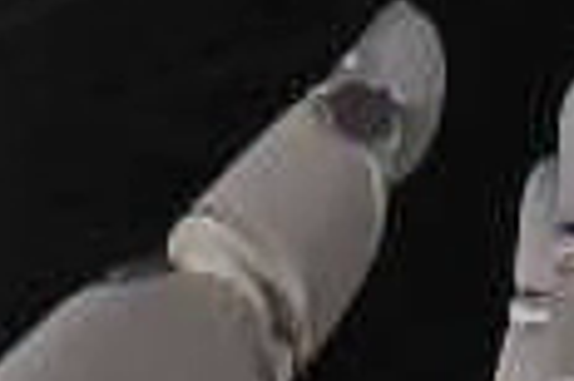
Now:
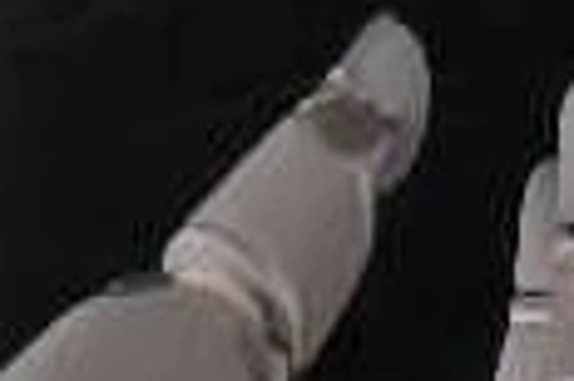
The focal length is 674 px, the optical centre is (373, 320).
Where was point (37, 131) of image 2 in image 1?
[6, 113]
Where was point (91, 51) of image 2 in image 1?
[59, 32]
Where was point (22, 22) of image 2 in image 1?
out of view
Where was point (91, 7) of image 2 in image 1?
out of view
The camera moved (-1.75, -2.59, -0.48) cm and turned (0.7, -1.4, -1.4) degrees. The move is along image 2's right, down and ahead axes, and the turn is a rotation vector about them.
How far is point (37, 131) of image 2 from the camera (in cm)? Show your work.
Same point in image 1: (6, 113)
Lens distortion: too large to triangulate
Depth by eye: about 106.3 cm
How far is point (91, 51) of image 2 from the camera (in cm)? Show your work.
Same point in image 1: (59, 32)
Lens distortion: too large to triangulate
Depth by eye: about 109.2 cm
